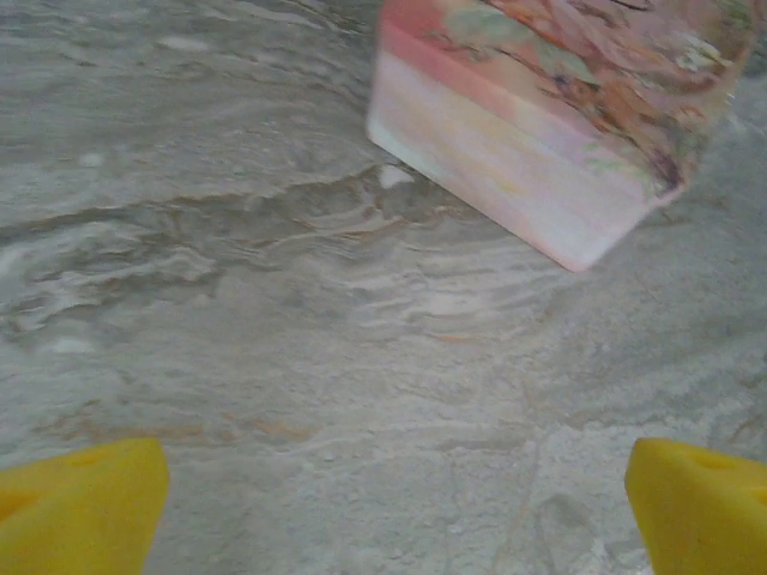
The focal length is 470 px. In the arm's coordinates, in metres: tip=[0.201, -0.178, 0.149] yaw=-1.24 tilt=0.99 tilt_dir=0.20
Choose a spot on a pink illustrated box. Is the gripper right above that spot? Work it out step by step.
Pink illustrated box: pixel (563, 114)
Spot straight below the gripper: (330, 511)
Offset right in the picture ~ 0.093 m
Offset up in the picture ~ 0.167 m
Picture right, in the arm's axes = (cos(yaw), sin(yaw)) = (cos(-1.24), sin(-1.24)) = (0.325, -0.946)
Picture up, in the arm's axes = (-sin(yaw), cos(yaw)) = (0.946, 0.325)
Move = offset right * picture right + offset up * picture up = 0.093 * (0.325, -0.946) + 0.167 * (0.946, 0.325) = (0.188, -0.034) m
New position = tip + move = (0.201, -0.178) + (0.188, -0.034) = (0.389, -0.212) m
Length of the move = sqrt(0.188**2 + (-0.034)**2) = 0.191 m
Lined up (within 0.02 m)? 0.191 >= 0.02, so no
